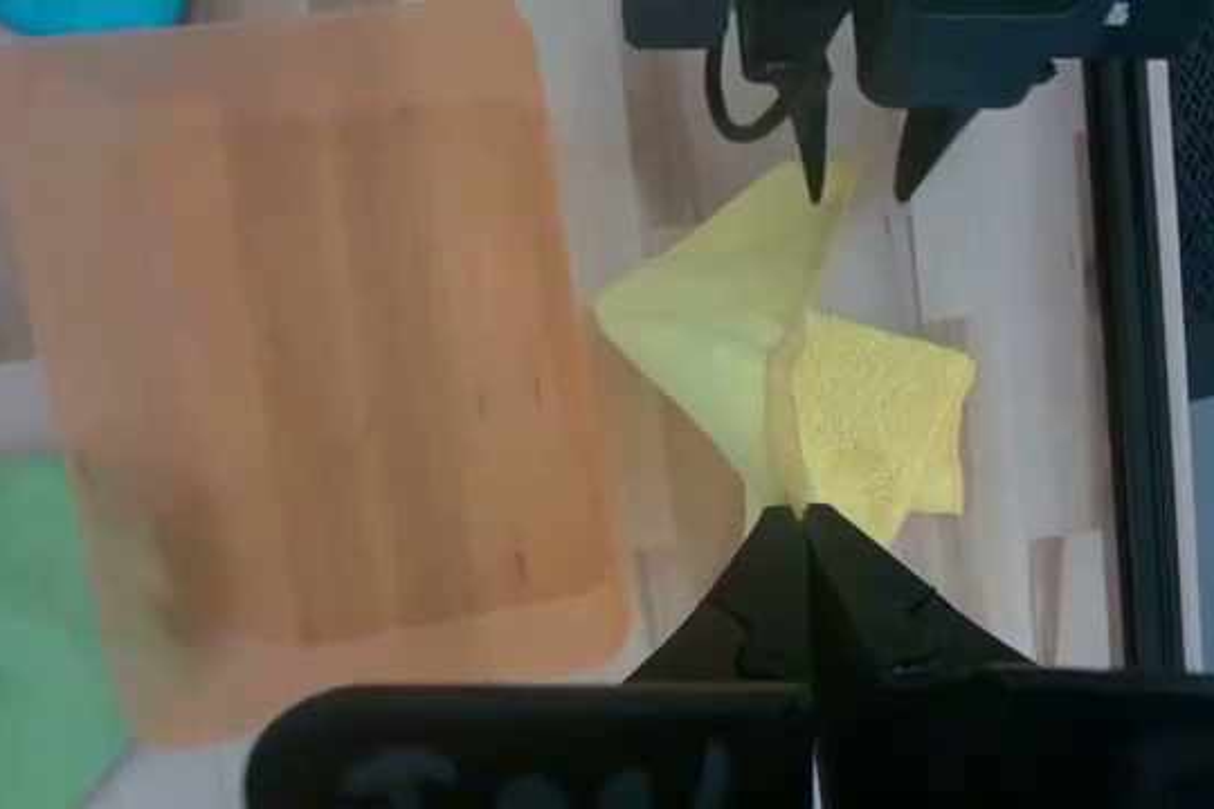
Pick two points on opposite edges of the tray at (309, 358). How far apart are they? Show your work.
Real span ≈ 22.9 cm
Edge pixels: (51, 409), (575, 299)
Span in the image = sqrt((575 - 51)^2 + (409 - 299)^2) = 535 px
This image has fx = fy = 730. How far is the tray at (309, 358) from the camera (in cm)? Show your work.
Distance from the camera = focal length * real span / span in the image = 730 * 22.9 / 535 = 31.2 cm
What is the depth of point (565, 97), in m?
0.328
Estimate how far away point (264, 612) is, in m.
0.326
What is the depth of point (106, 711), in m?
0.308
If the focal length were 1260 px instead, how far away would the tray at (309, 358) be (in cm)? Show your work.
Distance from the camera = focal length * real span / span in the image = 1260 * 22.9 / 535 = 53.9 cm
